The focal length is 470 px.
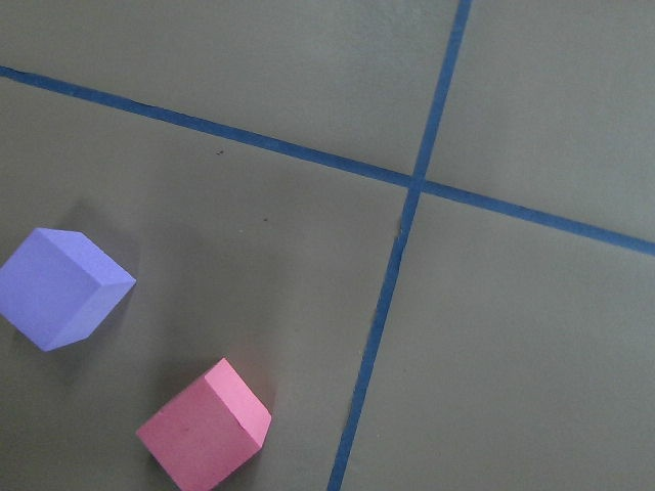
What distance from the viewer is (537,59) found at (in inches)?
15.09

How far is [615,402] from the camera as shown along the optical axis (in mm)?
379

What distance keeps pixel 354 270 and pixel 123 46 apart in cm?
26.1

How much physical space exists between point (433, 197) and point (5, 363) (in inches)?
14.50

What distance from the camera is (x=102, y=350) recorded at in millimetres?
378

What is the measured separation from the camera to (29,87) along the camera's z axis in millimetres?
382

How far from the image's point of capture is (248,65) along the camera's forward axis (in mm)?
383

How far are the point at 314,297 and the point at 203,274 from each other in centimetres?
9.1

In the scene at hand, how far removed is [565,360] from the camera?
380 mm

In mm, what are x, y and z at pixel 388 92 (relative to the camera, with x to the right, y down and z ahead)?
(48, -122, 383)

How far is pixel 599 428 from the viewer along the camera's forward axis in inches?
14.92

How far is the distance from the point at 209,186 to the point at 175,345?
0.427 feet

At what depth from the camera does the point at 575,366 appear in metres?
0.38

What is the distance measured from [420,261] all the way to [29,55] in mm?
358

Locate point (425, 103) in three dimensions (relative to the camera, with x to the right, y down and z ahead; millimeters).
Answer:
(78, -113, 382)

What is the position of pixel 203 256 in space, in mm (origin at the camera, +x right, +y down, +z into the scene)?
(-101, 10, 380)

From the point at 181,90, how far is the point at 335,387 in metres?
0.27

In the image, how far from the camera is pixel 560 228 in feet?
1.25
